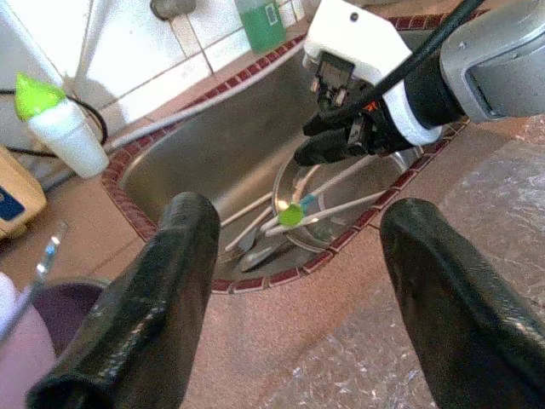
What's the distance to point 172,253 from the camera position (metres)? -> about 0.071 metres
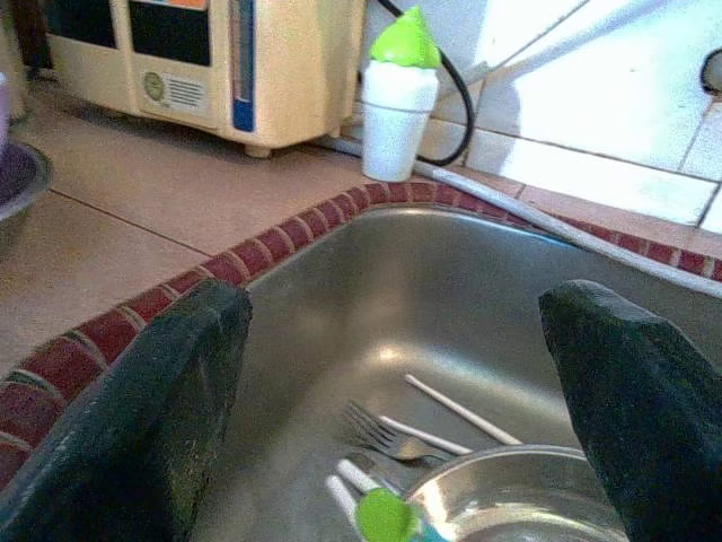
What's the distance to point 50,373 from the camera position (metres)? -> about 0.141 metres
